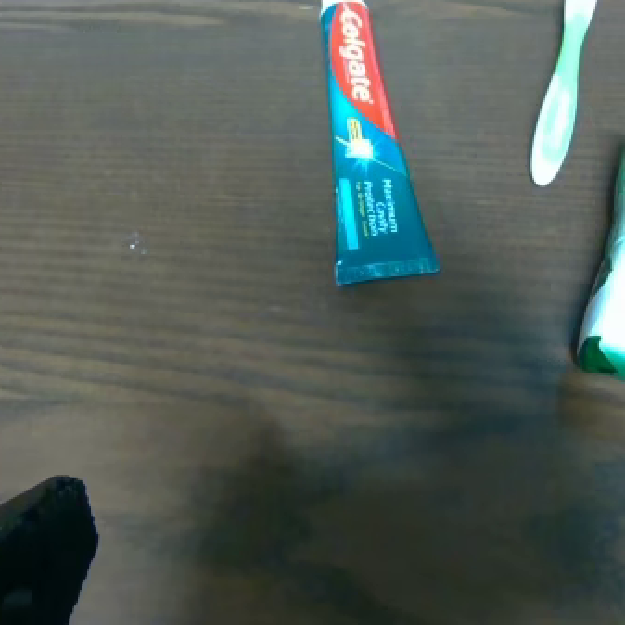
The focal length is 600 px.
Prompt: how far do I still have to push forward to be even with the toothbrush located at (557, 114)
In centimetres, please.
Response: 16.4 cm

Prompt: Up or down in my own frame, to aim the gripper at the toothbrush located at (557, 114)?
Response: up

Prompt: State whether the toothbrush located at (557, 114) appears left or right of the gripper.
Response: right

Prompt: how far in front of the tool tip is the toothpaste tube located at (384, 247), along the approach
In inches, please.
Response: 4.6 in

